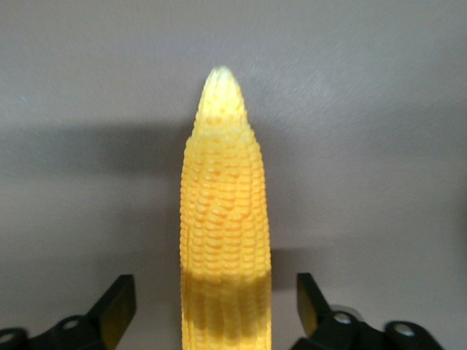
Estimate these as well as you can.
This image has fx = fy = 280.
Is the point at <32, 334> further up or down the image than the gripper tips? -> down
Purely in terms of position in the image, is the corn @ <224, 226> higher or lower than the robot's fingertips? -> higher
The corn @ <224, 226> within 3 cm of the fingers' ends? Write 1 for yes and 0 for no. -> 0
